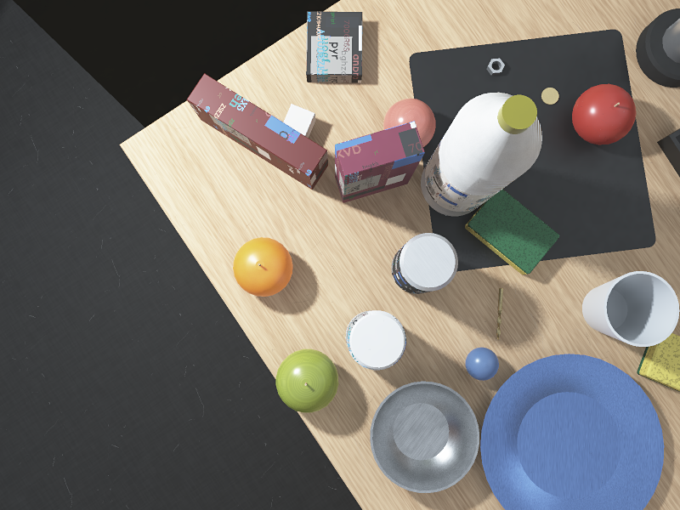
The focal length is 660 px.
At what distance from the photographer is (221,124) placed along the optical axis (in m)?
0.806

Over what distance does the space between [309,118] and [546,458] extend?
1.732 ft

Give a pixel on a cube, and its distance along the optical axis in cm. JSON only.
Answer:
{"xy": [300, 120], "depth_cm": 84.0}

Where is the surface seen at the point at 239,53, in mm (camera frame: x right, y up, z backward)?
(-221, 441, -1437)

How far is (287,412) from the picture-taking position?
152.3cm

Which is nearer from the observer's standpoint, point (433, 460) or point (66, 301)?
point (433, 460)

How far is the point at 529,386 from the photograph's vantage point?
2.735 feet

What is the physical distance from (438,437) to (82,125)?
1.186 m

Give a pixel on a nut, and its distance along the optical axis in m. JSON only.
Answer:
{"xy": [492, 70], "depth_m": 0.870}

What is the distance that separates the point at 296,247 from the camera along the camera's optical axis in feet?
2.817

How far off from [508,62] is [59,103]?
1.150 metres

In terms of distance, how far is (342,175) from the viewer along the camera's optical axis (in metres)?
0.726

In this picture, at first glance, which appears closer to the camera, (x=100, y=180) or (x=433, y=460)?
(x=433, y=460)

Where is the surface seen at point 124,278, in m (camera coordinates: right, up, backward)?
(-0.509, -0.055, -1.548)

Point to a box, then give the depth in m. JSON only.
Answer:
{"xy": [377, 161], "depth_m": 0.694}

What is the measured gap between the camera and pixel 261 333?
2.785 ft

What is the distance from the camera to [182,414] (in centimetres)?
152.2

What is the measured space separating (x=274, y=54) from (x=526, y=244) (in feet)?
1.366

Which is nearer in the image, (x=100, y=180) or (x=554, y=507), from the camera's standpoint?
(x=554, y=507)

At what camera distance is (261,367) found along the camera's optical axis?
153.2 centimetres

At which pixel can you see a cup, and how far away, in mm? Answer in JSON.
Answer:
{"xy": [633, 308], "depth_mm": 837}
